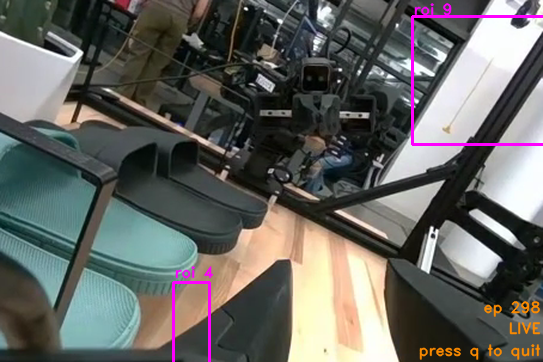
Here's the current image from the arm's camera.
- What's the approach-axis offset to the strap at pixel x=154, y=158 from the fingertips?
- Approximately 31.4 centimetres
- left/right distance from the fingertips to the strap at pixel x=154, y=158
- Left: 17.5 centimetres
